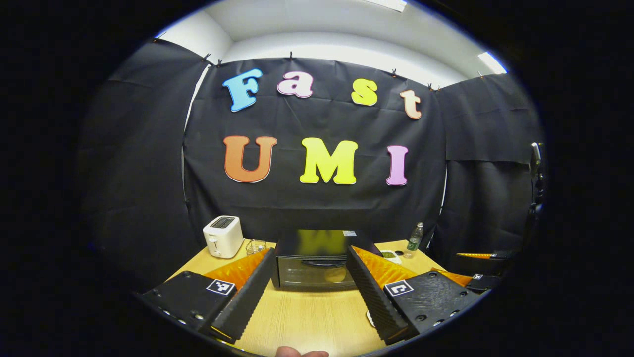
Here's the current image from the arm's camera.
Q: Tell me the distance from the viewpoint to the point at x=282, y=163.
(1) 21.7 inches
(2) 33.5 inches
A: (2) 33.5 inches
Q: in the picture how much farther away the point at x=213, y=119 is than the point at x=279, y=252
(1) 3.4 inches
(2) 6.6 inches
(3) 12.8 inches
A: (3) 12.8 inches
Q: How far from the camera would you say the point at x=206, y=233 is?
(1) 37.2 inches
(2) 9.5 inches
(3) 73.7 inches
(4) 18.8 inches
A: (4) 18.8 inches
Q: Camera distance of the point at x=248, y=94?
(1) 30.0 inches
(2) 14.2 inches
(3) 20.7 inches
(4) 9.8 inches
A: (1) 30.0 inches
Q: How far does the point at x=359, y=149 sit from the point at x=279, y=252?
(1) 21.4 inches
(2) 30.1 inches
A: (2) 30.1 inches
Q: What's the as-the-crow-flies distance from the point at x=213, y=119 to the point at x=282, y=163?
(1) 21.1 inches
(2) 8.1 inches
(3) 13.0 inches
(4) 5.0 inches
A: (1) 21.1 inches
